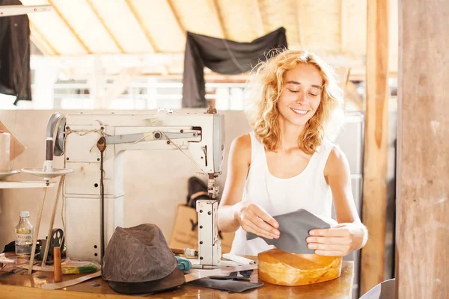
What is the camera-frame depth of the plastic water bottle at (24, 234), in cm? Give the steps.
Edges: (25, 210), (23, 257)
True span across the view ≈ 17.8 cm
Span in the image = sqrt((25 - 23)^2 + (257 - 210)^2) = 47 px
Focal length ≈ 480 px
Distance from the camera = focal length * true span / span in the image = 480 * 17.8 / 47 = 181.8 cm
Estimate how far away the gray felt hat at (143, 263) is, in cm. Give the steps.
Edges: (101, 274), (184, 274)
True span across the view ≈ 25.4 cm
Span in the image = 184 - 101 = 83 px
Distance from the camera = focal length * true span / span in the image = 480 * 25.4 / 83 = 146.9 cm
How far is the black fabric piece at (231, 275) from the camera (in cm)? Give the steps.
Edges: (209, 277), (252, 272)
True span across the view ≈ 14.3 cm
Span in the image = sqrt((252 - 209)^2 + (277 - 272)^2) = 43 px
Distance from the camera = focal length * true span / span in the image = 480 * 14.3 / 43 = 159.6 cm
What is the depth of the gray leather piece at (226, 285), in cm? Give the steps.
Edges: (189, 282), (259, 287)
True span across the view ≈ 21.7 cm
Span in the image = sqrt((259 - 189)^2 + (287 - 282)^2) = 70 px
Distance from the camera = focal length * true span / span in the image = 480 * 21.7 / 70 = 148.8 cm
